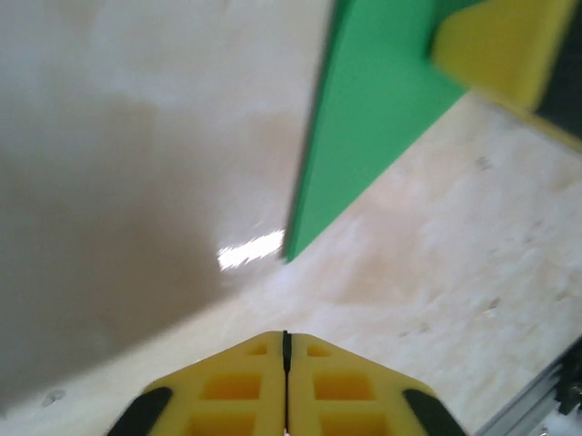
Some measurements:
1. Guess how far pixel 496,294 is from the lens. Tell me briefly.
Depth: 20.6 cm.
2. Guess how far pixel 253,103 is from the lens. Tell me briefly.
Depth: 9.6 cm.
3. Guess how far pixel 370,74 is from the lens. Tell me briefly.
Depth: 11.3 cm.
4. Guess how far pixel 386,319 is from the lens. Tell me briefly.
Depth: 15.4 cm.
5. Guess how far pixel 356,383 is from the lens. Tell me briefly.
Depth: 7.2 cm.
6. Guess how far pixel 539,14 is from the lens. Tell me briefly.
Depth: 9.2 cm.
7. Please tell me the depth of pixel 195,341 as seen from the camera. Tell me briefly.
It's roughly 10.7 cm from the lens.
